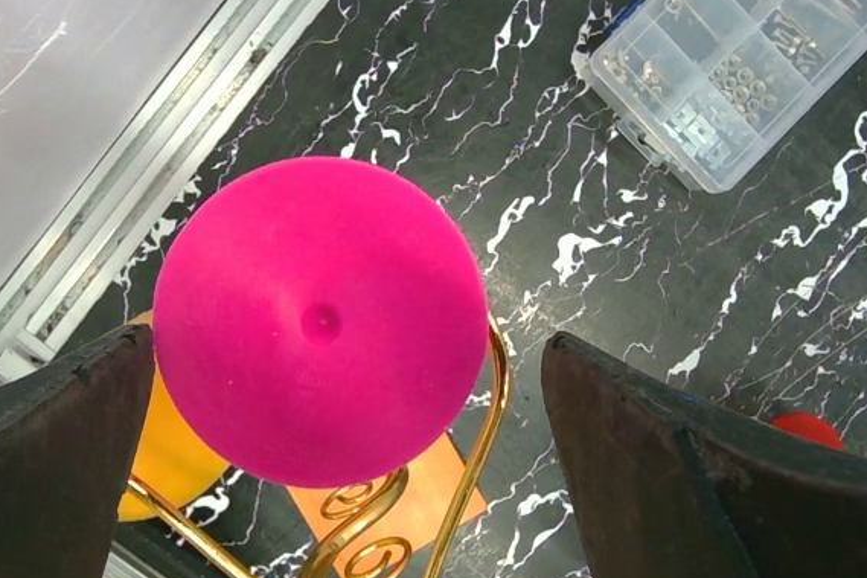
Input: Before I pick it up, is the pink bowl wider than 30 millimetres? Return a boolean.
Output: true
Input: Work out how far the pink bowl is from the camera's viewpoint. Report lengths in millimetres.
Output: roughly 143 millimetres
